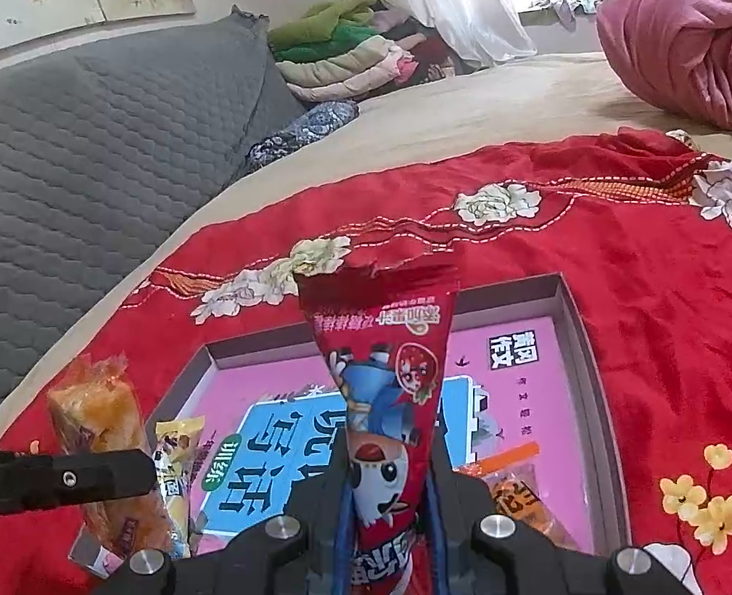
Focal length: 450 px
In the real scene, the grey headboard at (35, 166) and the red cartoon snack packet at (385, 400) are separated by 93.1 cm, point to point.
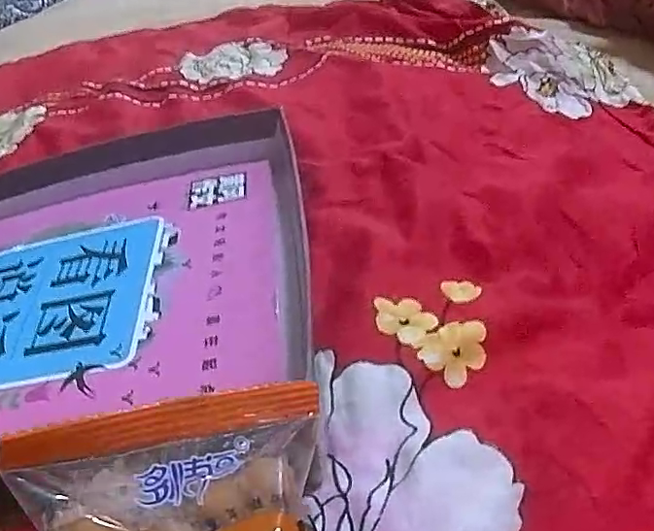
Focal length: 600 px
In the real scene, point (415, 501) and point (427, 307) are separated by 8.8 cm, point to point.
